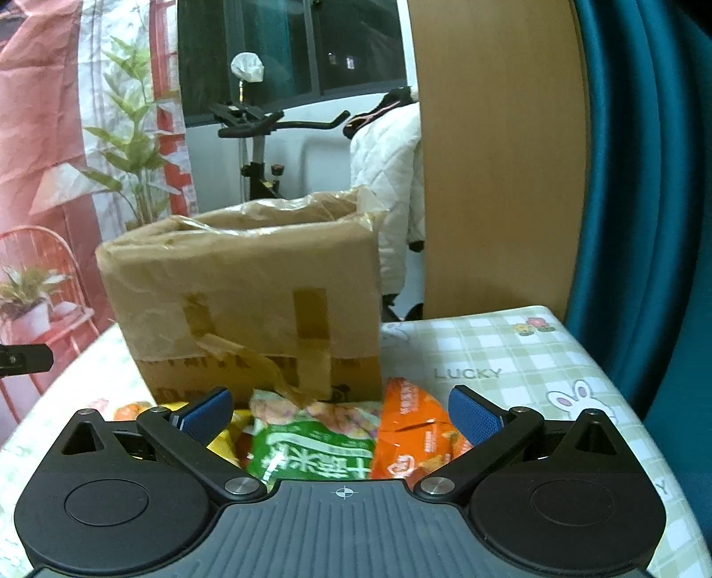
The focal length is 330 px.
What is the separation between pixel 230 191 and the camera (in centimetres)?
160.8

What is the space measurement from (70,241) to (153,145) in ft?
1.412

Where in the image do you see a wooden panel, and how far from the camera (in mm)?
[499, 156], 497 mm

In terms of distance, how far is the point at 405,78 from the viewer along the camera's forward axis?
1109mm

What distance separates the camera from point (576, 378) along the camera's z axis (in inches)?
14.40

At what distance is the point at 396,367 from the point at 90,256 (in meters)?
0.986

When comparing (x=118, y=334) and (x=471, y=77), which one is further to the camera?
(x=118, y=334)

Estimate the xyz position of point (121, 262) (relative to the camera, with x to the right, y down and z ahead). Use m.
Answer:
(-0.221, -0.048, 0.282)

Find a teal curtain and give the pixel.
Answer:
(645, 178)

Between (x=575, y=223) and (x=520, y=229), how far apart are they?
0.359 ft

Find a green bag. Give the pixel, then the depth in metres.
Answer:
(307,449), 0.250 metres

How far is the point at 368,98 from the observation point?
3.672ft

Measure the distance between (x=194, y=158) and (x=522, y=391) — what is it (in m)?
1.647

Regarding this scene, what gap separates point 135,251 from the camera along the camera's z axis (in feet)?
0.907

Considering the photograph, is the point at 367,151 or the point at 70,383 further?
the point at 367,151

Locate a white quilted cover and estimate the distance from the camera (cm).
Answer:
[392, 178], 75.3 cm

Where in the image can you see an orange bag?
[414, 436]

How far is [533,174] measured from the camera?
0.476 metres

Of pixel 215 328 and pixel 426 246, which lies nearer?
pixel 215 328

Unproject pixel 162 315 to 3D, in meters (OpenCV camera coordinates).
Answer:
(-0.182, 0.006, 0.308)

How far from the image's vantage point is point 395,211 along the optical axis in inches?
31.16

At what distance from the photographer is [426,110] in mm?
528
